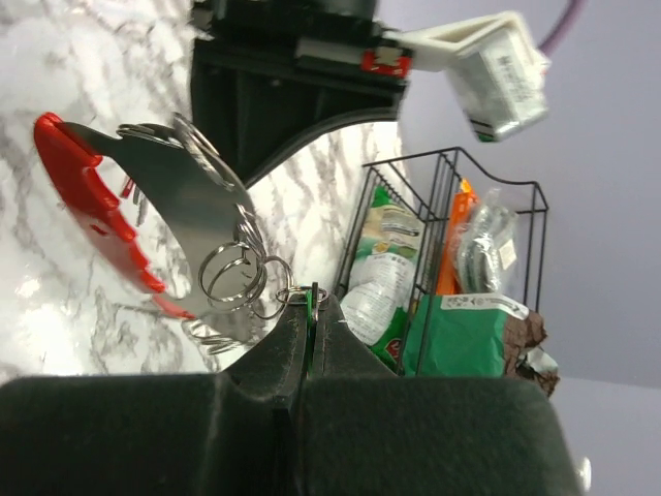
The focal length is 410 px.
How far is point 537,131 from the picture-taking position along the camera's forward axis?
0.643 metres

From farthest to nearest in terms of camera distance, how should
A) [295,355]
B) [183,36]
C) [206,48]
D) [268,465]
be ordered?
[183,36]
[206,48]
[295,355]
[268,465]

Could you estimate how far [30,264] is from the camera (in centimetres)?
33.7

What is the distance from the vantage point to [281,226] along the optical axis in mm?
547

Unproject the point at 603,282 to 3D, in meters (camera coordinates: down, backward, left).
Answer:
(0.052, -0.643, -0.434)

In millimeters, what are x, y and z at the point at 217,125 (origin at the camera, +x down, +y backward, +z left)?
(-64, -206, 59)

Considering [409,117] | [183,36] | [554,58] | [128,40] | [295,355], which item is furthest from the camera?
[409,117]

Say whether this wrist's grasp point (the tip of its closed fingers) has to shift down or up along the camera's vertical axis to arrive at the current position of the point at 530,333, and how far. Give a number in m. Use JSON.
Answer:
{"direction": "down", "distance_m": 0.072}

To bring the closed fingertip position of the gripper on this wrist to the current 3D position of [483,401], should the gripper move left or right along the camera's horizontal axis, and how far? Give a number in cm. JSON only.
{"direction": "right", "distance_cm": 1.8}

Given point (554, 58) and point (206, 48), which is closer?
point (206, 48)

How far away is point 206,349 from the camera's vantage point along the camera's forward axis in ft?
1.478

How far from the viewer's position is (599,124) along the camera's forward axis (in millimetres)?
591

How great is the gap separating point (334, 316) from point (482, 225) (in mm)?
497

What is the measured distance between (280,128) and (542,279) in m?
0.643

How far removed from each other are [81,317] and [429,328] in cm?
36.9

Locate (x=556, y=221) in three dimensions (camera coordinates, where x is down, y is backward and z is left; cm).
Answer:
(-4.7, -66.3, -36.7)

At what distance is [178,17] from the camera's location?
449 millimetres

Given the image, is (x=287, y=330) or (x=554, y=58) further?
(x=554, y=58)

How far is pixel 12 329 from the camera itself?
32.6 cm

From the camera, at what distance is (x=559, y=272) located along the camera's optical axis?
2.233 ft

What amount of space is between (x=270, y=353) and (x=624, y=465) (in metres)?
0.637

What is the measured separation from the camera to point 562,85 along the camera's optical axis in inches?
23.84

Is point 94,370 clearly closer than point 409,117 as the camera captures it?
Yes

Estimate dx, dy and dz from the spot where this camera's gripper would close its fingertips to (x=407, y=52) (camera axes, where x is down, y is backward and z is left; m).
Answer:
(-0.101, -0.017, -0.037)

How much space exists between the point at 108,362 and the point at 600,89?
2.344ft

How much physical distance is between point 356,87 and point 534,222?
1.960 feet

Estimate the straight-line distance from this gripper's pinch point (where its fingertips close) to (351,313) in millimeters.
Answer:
388
